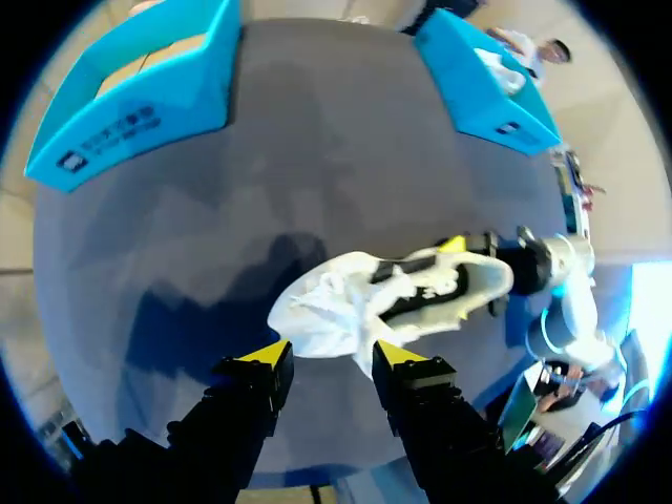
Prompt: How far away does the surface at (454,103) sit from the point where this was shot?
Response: ~315 mm

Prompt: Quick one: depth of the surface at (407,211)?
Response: ~305 mm

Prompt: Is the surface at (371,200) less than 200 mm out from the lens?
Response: no

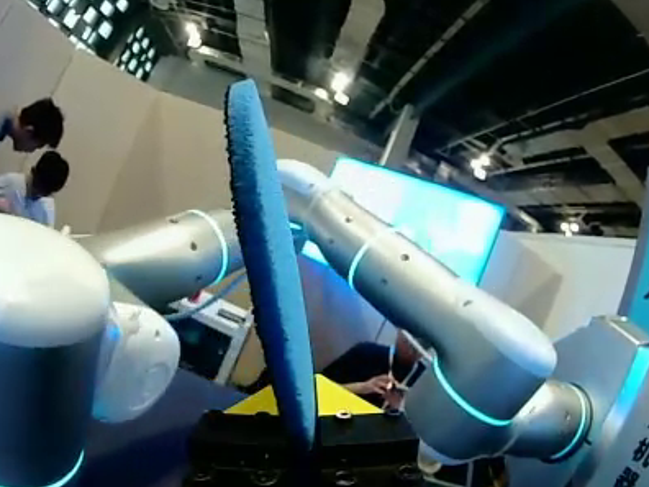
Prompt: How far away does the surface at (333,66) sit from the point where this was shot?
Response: ~6033 mm

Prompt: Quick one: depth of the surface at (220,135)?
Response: ~2350 mm

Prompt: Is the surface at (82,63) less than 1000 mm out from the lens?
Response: no

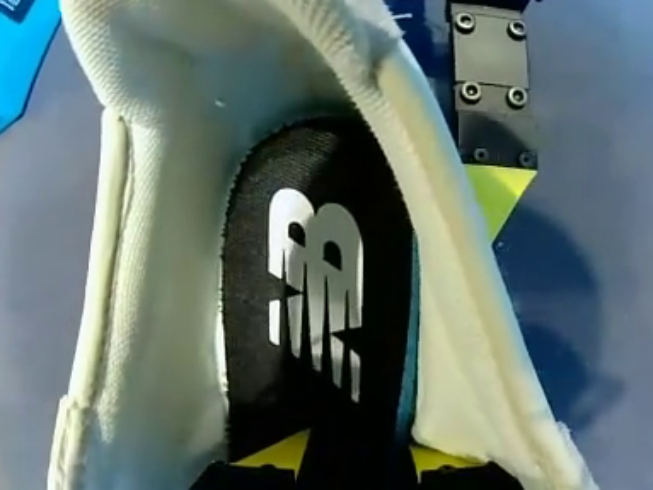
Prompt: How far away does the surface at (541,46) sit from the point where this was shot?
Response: ~134 mm

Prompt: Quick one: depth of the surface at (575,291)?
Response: ~117 mm

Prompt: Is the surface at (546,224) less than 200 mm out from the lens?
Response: yes

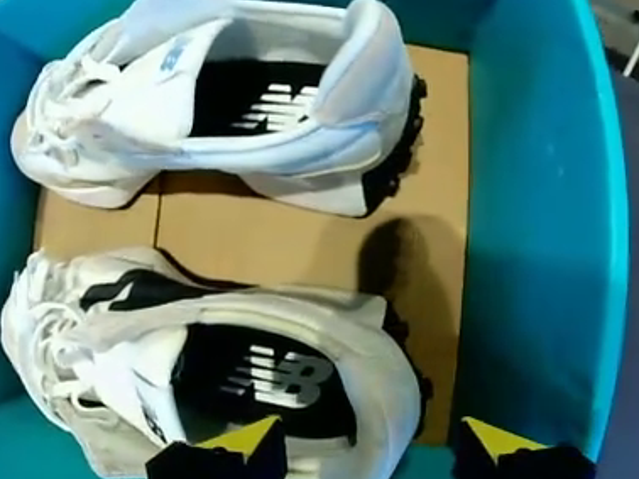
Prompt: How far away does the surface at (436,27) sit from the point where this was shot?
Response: ~203 mm

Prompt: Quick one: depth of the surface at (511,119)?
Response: ~153 mm

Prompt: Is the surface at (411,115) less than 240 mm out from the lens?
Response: yes

